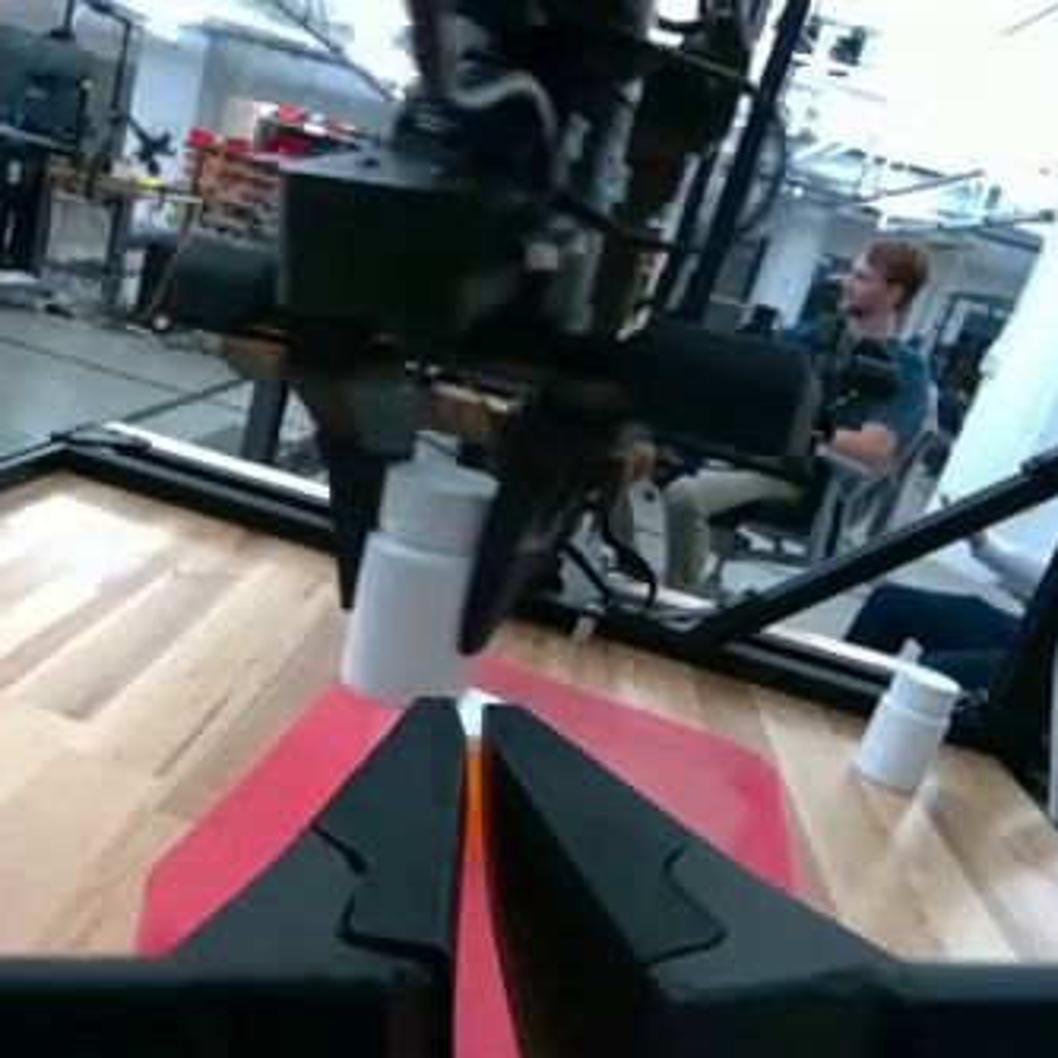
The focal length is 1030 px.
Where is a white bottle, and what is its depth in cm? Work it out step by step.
Location: (403, 663)
Edges: (359, 575), (463, 590)
Apparent size = sqrt((463 - 359)^2 + (590 - 575)^2) = 105 px
Physical size: about 3.1 cm
Distance from the camera = focal length * physical size / apparent size = 1030 * 3.1 / 105 = 30.4 cm
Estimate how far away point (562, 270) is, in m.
0.267
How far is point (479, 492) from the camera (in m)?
0.294
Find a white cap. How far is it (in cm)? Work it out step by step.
Location: (438, 492)
Edges: (383, 491), (481, 516)
Apparent size = sqrt((481 - 383)^2 + (516 - 491)^2) = 101 px
Physical size: about 2.9 cm
Distance from the camera = focal length * physical size / apparent size = 1030 * 2.9 / 101 = 29.6 cm
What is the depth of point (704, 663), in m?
0.741
